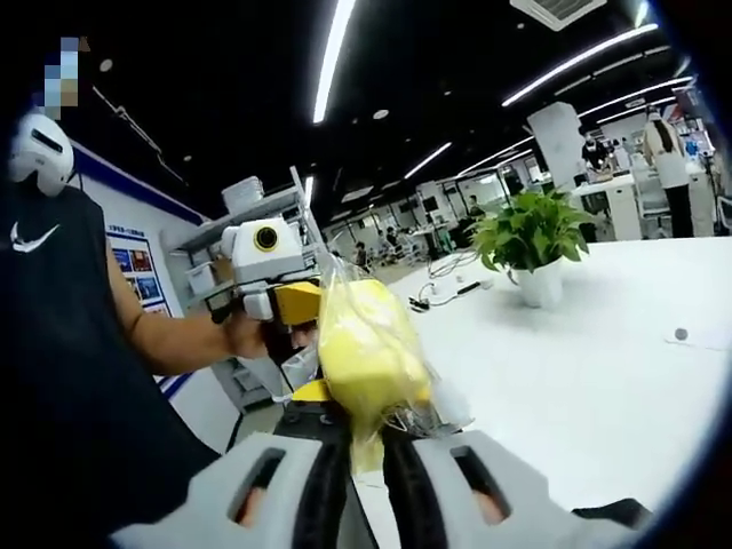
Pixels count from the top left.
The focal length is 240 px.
Guess how far point (x=289, y=198) is from the lens. (in centimeters) 212 centimeters
Which is further into the scene, point (x=429, y=208) or the bagged yellow block at (x=366, y=350)? point (x=429, y=208)
What's the z-distance of point (x=557, y=200) from the camera? (in centimeters) 47 centimeters
